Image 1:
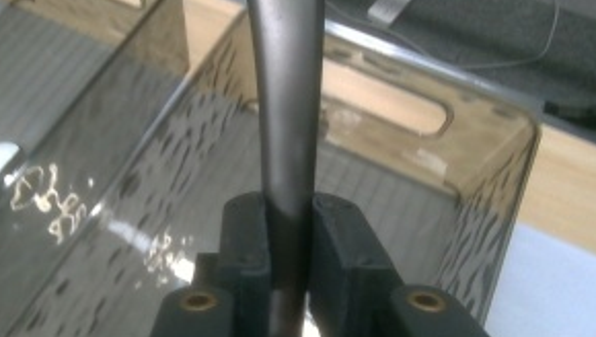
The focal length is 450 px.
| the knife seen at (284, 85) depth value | 0.088 m. |
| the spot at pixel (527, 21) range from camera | 1.397 m. |
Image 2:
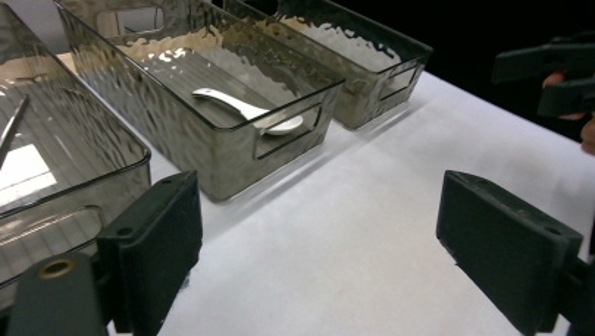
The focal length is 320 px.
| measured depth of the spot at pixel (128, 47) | 0.388 m. |
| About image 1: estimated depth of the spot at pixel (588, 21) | 1.425 m. |
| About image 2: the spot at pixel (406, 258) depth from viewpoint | 0.257 m. |
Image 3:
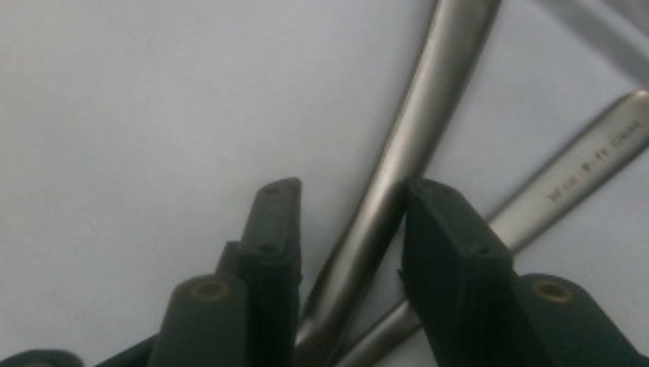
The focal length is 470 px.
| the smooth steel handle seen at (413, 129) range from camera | 0.102 m. |
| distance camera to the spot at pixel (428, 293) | 0.081 m. |
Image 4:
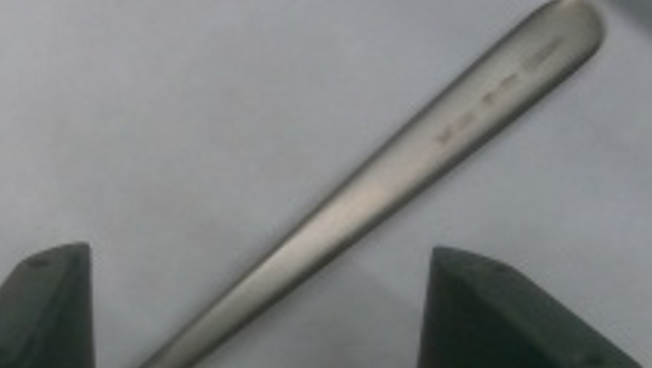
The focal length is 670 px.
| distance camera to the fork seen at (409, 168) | 0.135 m. |
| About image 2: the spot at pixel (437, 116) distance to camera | 0.451 m. |
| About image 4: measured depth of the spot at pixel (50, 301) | 0.076 m. |
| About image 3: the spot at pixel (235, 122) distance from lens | 0.121 m. |
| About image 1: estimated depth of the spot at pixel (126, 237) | 0.207 m. |
